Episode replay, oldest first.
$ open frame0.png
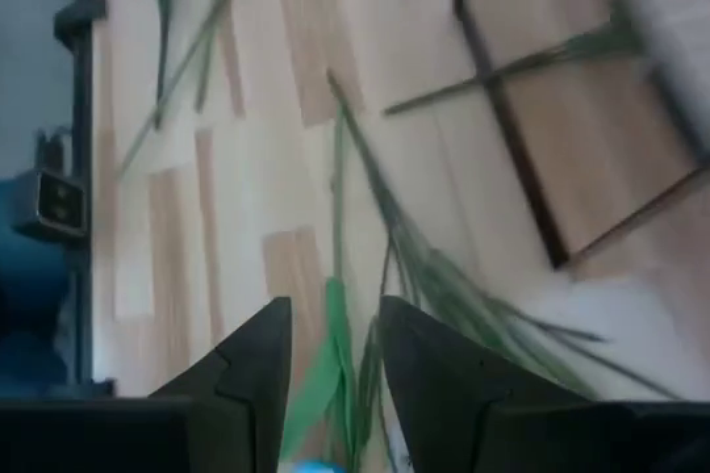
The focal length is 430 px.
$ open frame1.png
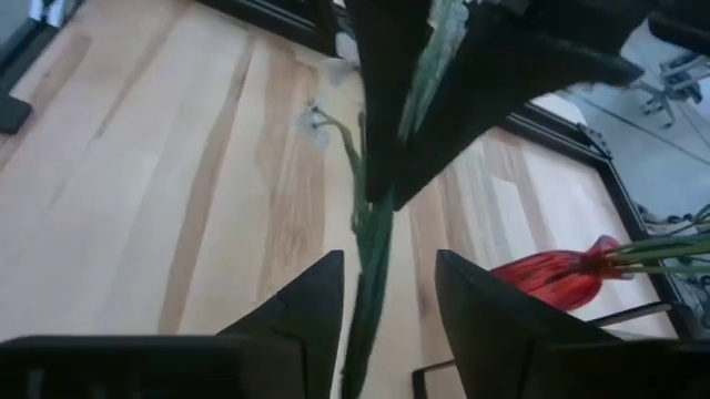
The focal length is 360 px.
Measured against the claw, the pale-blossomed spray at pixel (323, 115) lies left.
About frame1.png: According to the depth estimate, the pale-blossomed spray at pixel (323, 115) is 369 mm from the camera.
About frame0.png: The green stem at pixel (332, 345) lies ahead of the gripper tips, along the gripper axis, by 127 mm.
